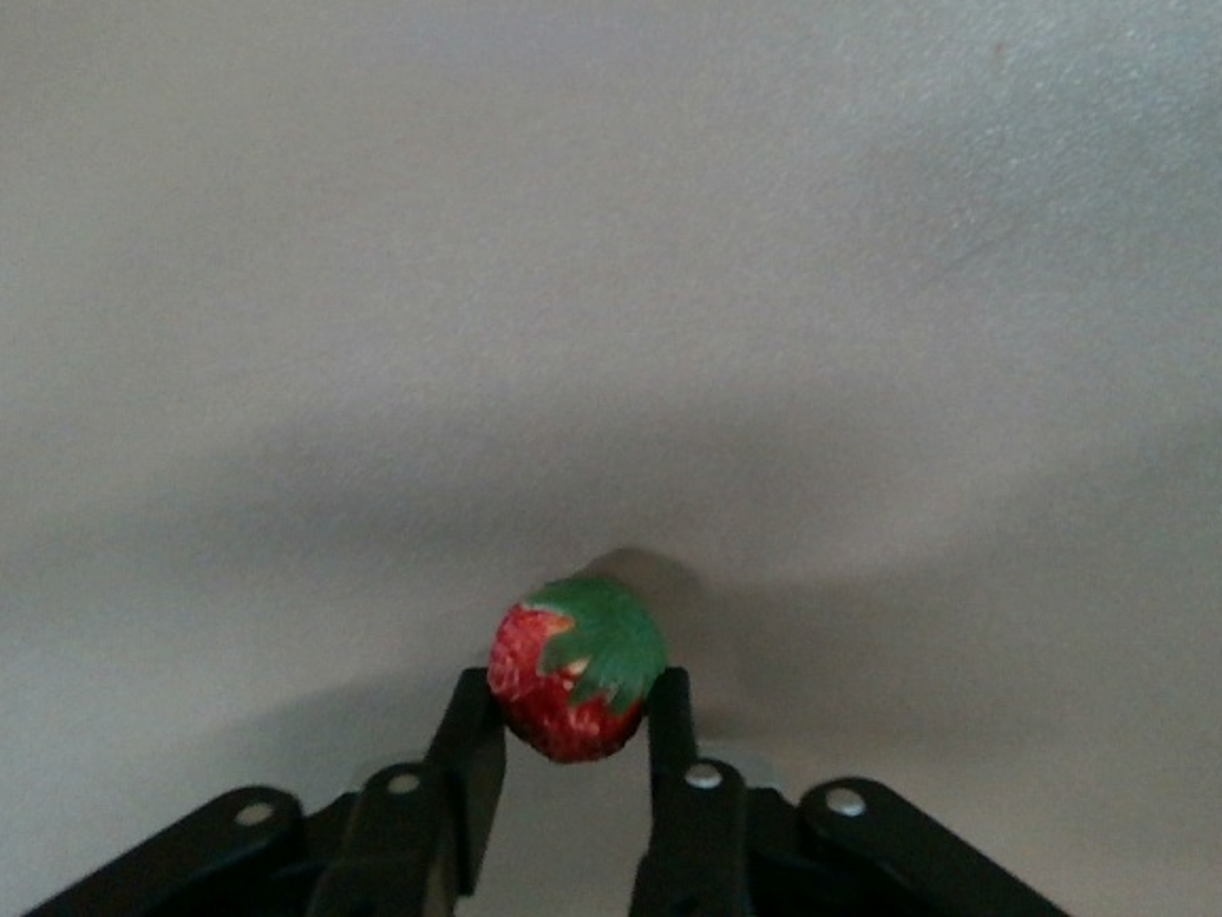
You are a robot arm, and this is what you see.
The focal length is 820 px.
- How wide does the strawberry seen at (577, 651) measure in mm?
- 31 mm.
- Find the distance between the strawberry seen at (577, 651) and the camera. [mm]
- 141 mm.
